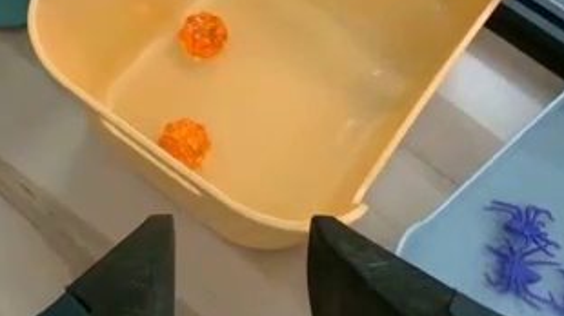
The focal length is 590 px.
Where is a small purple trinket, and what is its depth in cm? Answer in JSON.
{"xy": [515, 276], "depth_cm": 25.1}
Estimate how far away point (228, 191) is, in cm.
26.6
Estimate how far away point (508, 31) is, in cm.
30.5
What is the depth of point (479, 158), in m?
0.280
